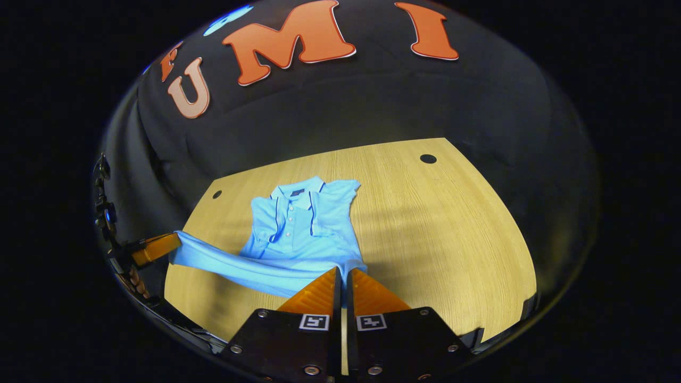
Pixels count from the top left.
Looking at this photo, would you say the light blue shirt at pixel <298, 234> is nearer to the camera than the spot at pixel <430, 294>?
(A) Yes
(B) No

B

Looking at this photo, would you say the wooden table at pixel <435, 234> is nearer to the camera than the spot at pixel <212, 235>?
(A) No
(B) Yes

B

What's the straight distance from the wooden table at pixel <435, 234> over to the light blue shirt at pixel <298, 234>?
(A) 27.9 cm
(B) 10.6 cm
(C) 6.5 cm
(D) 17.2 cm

A

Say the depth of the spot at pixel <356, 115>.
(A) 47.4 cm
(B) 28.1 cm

A

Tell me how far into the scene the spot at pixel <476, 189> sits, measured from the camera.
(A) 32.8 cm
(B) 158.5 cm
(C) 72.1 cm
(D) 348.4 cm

A

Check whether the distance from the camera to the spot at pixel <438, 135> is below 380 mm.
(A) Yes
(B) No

B

